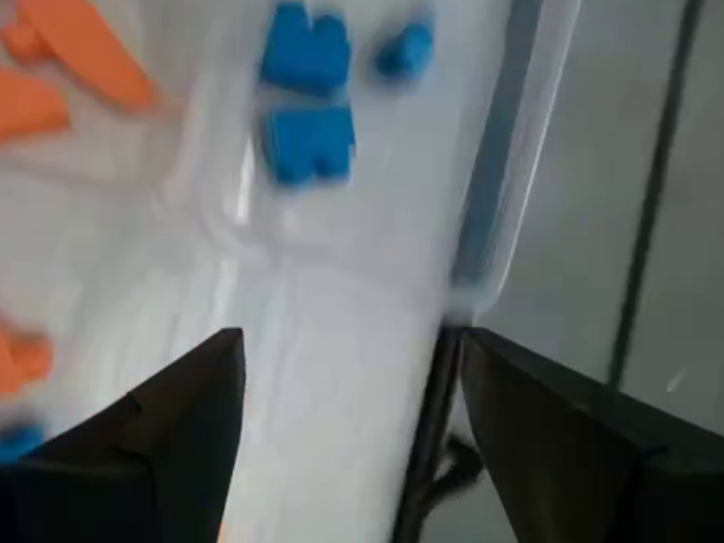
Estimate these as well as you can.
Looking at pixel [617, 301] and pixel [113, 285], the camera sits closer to pixel [113, 285].
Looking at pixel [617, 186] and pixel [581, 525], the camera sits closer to pixel [581, 525].
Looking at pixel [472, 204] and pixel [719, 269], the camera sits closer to pixel [472, 204].
